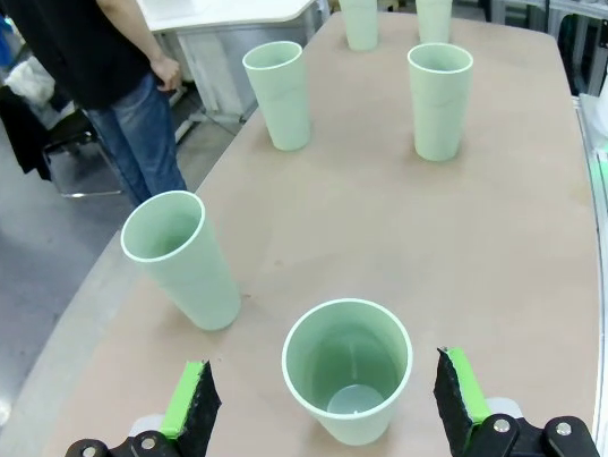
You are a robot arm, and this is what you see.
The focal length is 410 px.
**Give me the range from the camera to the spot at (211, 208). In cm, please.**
The depth is 61.8 centimetres.

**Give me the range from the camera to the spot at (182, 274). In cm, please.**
The depth is 37.7 centimetres.

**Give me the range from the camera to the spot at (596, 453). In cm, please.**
The depth is 6.7 centimetres.

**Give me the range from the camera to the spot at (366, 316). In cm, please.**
The depth is 29.7 centimetres.

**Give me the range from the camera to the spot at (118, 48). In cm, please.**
The depth is 102.7 centimetres.

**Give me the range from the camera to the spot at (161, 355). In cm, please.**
The depth is 46.6 centimetres.

